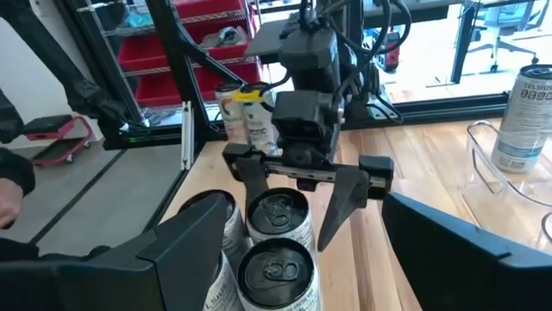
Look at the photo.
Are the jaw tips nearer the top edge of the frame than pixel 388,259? yes
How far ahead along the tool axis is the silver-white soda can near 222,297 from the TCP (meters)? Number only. 0.057
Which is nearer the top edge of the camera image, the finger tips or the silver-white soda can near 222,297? the finger tips
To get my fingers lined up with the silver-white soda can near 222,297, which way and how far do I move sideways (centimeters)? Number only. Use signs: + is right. -5.3
